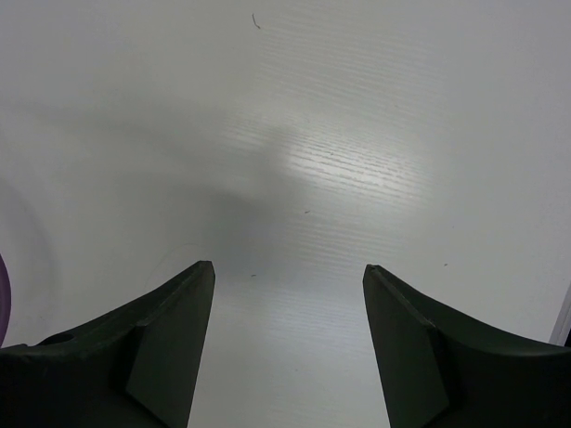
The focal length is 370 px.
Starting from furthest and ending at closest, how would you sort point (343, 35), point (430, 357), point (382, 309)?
point (343, 35)
point (382, 309)
point (430, 357)

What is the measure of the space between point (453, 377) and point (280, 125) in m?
0.233

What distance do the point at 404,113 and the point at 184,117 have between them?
0.544 ft

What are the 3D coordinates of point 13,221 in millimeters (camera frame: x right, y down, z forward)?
(-207, 6, 279)

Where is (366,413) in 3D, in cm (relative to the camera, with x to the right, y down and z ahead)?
(7.2, 17.7, 31.8)

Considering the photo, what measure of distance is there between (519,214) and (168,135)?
0.940ft

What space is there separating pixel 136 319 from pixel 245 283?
20.9cm

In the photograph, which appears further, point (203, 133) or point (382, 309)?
point (203, 133)

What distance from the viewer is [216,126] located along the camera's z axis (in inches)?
10.79

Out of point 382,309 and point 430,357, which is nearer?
point 430,357

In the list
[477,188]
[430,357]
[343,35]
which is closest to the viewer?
[430,357]

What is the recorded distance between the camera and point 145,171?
0.910 feet

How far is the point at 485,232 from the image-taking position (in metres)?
0.295

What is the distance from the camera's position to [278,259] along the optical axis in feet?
0.958

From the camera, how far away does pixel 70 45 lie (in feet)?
0.858

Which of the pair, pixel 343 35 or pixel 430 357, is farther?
pixel 343 35

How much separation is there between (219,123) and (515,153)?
0.234m

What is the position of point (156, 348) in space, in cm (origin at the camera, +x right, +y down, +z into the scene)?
(-3.1, 3.2, 8.7)

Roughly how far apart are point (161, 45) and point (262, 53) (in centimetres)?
7.3

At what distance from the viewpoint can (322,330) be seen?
11.94 inches

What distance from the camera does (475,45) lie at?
0.891 feet

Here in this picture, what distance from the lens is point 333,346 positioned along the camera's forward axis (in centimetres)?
30.6

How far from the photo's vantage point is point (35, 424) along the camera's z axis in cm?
5.2
